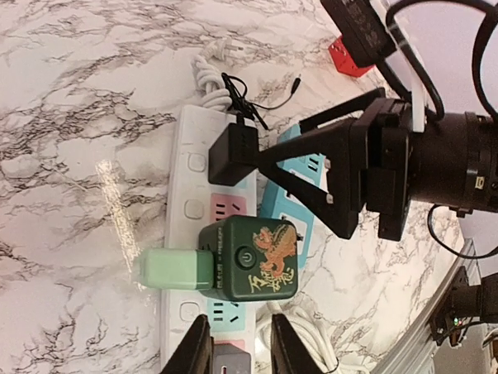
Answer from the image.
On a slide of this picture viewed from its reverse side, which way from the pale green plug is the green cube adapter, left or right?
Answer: left
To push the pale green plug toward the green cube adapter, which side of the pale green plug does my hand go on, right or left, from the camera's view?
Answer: left
